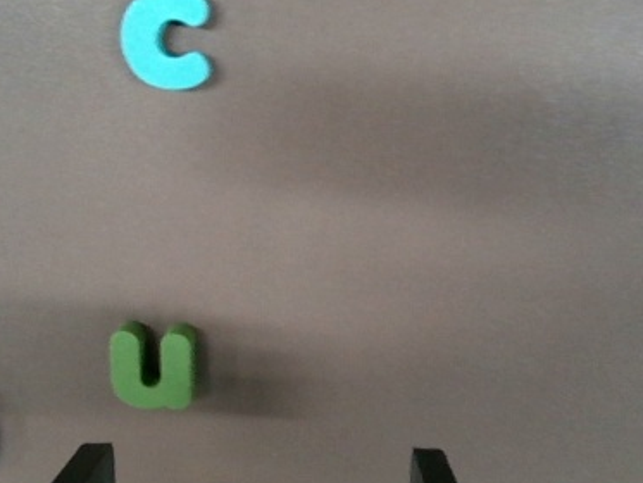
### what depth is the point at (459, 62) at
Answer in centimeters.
About 17.8 cm.

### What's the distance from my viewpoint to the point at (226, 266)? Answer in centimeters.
That's 19.1 cm.

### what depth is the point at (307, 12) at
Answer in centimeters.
Depth: 17.3 cm.

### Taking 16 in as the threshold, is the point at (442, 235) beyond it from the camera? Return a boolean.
False

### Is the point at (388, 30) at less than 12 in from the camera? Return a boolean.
True

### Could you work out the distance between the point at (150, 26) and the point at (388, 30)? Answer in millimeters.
That's roughly 61 mm.

